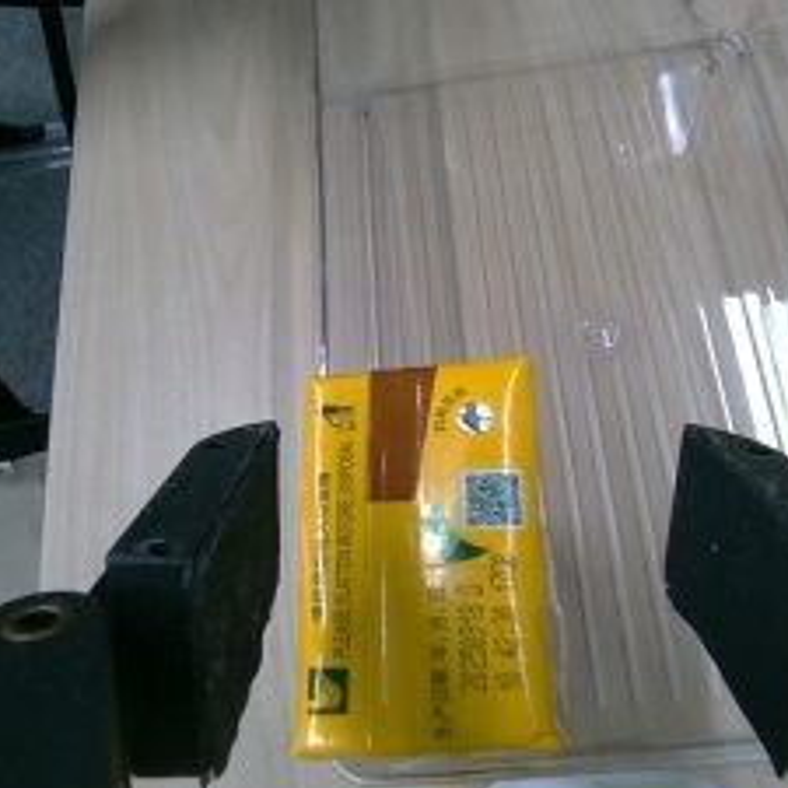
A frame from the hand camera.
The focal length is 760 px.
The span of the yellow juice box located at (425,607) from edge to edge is 38 millimetres.
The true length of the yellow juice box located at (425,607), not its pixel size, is 61 millimetres.
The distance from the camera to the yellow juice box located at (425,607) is 116 millimetres.
